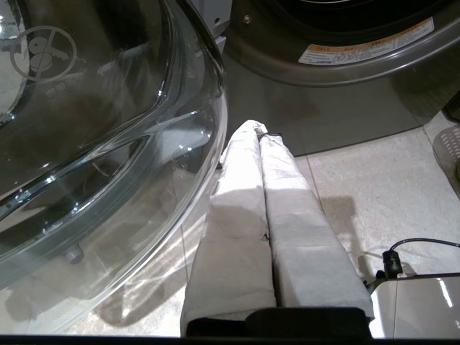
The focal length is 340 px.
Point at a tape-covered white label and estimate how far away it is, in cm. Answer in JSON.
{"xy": [321, 54], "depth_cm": 59.2}
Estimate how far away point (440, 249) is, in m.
0.772
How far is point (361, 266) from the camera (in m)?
0.757
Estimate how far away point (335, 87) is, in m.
0.623
